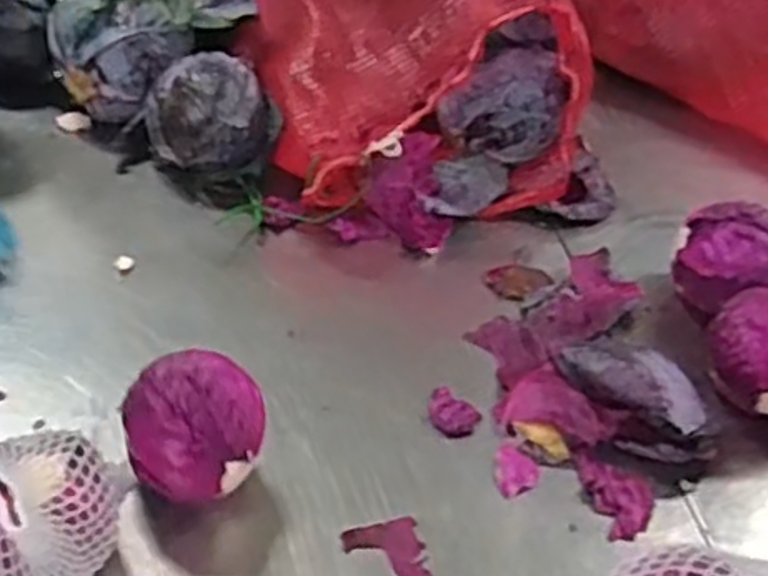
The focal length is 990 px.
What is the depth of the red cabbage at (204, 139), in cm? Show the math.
Edge pixels: (212, 50), (212, 206)
Real size: about 16.5 cm
Apparent size = 206 - 50 = 156 px
Depth = focal length * real size / apparent size = 990 * 16.5 / 156 = 104.7 cm
